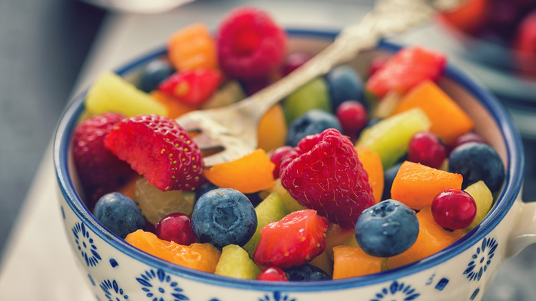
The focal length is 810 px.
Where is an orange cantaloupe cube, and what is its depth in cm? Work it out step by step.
Location: (176, 251)
Endpoints: (125, 238), (217, 262)
Size in the image = sqrt((217 - 125)^2 + (262 - 238)^2) = 95 px
Real size: about 2.3 cm
Depth = focal length * real size / size in the image = 810 * 2.3 / 95 = 19.6 cm
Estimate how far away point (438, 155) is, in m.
0.225
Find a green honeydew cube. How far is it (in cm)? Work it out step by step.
Location: (120, 97)
Endpoints: (89, 90), (167, 109)
Size in the image = sqrt((167 - 89)^2 + (109 - 90)^2) = 80 px
Real size: about 2.4 cm
Depth = focal length * real size / size in the image = 810 * 2.4 / 80 = 24.3 cm
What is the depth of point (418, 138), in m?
0.227
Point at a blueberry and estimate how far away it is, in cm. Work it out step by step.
Location: (224, 218)
Endpoints: (192, 216), (256, 220)
Size in the image = sqrt((256 - 192)^2 + (220 - 216)^2) = 64 px
Real size: about 1.6 cm
Depth = focal length * real size / size in the image = 810 * 1.6 / 64 = 20.2 cm
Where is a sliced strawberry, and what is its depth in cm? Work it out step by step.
Location: (157, 151)
Endpoints: (115, 126), (201, 177)
Size in the image = sqrt((201 - 115)^2 + (177 - 126)^2) = 100 px
Real size: about 2.6 cm
Depth = focal length * real size / size in the image = 810 * 2.6 / 100 = 21.1 cm
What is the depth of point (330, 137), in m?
0.204
